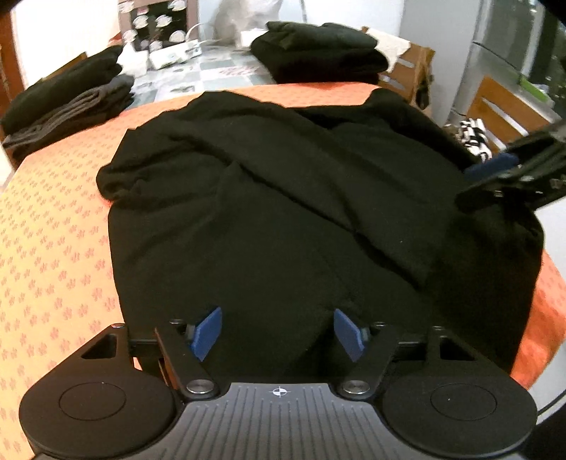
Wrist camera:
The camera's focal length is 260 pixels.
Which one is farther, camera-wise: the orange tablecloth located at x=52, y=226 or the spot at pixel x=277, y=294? orange tablecloth located at x=52, y=226
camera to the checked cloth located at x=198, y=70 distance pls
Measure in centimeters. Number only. 55
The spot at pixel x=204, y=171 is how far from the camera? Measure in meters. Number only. 0.25
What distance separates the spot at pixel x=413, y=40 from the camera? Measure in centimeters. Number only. 95
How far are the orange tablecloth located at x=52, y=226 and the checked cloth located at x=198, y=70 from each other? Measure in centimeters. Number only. 55
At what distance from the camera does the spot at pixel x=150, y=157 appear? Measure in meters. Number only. 0.26
